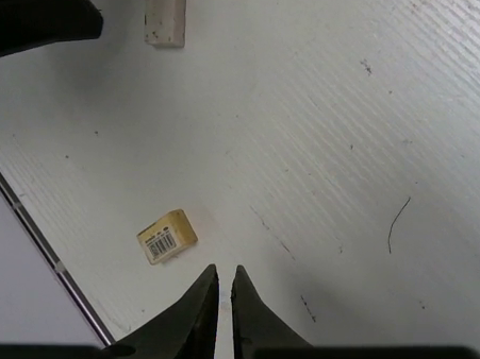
**Question:** gripper to the beige cube: go left or go right?
**Answer:** Left

**Question:** What depth does the camera see the beige cube at? In m, please.
**Answer:** 0.250 m

